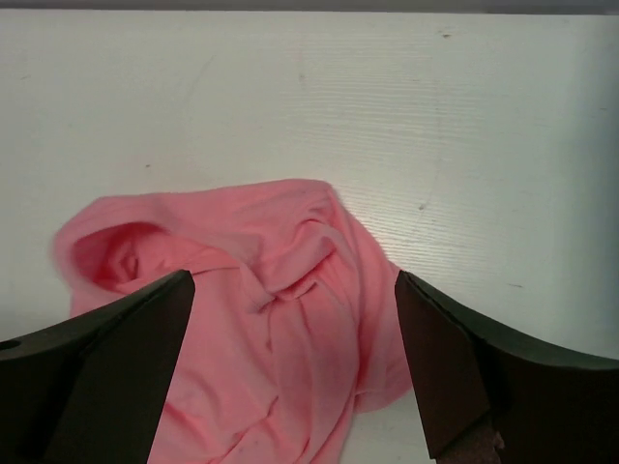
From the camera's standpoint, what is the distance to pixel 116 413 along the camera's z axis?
0.092m

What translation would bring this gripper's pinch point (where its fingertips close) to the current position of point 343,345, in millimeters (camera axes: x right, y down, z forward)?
(35, 73, 167)

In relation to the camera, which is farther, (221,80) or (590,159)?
(221,80)

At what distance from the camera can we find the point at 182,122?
1.208 feet

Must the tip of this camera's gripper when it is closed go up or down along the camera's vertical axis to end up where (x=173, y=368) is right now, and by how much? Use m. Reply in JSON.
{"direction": "down", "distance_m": 0.029}

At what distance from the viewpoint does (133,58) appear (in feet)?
1.266

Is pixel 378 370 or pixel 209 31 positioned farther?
pixel 209 31

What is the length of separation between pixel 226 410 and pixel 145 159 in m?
0.249

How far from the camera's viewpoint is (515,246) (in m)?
0.301

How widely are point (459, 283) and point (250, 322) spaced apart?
180mm

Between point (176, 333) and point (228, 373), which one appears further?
point (228, 373)

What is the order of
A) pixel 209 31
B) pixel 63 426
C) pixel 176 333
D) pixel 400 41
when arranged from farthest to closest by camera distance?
pixel 209 31 > pixel 400 41 > pixel 176 333 > pixel 63 426

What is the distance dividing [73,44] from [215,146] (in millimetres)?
207

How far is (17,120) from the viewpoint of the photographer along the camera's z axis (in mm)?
406

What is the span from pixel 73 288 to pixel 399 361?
1.032 ft

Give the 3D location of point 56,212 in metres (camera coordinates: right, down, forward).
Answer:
(-0.260, -0.026, 0.385)

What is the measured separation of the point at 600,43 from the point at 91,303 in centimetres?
50.2

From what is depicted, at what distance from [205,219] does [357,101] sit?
17.6cm

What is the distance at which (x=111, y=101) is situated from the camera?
38.6cm

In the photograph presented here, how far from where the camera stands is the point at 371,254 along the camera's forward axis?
0.321 m

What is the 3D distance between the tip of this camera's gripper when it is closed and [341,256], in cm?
17.8

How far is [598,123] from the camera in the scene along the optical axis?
0.982 ft

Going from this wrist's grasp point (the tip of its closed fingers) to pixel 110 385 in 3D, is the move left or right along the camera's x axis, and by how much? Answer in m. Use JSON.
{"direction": "left", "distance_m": 0.041}

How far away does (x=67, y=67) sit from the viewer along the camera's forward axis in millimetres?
400

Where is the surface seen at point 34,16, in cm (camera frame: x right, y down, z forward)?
(-30.5, -24.4, 41.5)

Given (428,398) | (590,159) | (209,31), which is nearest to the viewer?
(428,398)

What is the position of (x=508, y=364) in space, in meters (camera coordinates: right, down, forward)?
(0.036, 0.023, 0.067)
